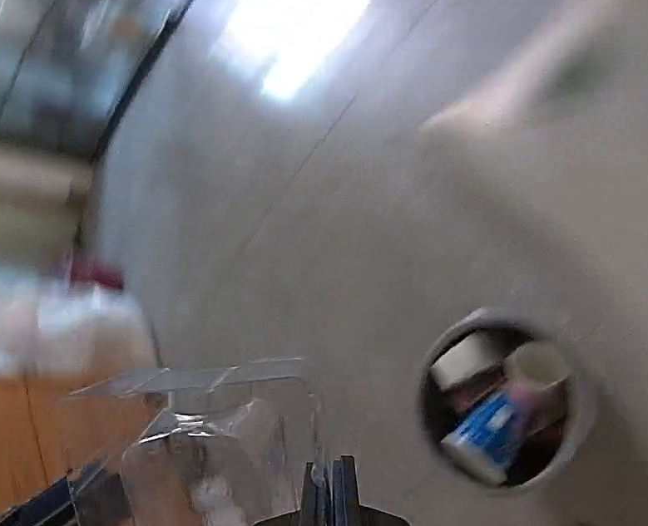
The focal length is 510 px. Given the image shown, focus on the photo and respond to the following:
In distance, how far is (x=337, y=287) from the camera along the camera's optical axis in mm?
1062

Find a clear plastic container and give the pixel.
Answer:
(206, 457)

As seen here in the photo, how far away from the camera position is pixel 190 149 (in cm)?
158.9

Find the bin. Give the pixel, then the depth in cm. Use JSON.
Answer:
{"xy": [508, 405], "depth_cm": 56.6}

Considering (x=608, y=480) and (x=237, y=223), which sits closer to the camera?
(x=608, y=480)

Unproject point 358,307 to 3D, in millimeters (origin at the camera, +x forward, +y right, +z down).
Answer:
(1013, 69, 87)

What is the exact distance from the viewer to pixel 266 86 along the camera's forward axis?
136.7 cm

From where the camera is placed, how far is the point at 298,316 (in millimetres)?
1126

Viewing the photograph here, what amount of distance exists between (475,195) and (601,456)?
485mm

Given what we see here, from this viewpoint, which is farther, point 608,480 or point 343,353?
point 343,353

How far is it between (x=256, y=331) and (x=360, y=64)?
2.229 ft

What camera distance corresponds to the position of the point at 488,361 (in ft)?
2.012

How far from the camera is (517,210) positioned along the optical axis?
2.675 feet

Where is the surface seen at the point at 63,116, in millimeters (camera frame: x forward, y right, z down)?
(2174, -1235, -748)

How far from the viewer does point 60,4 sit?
1901mm

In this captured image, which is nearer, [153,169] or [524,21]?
[524,21]

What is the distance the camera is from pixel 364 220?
1041mm

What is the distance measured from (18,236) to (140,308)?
1034 millimetres

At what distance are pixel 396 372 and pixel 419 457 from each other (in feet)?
0.531
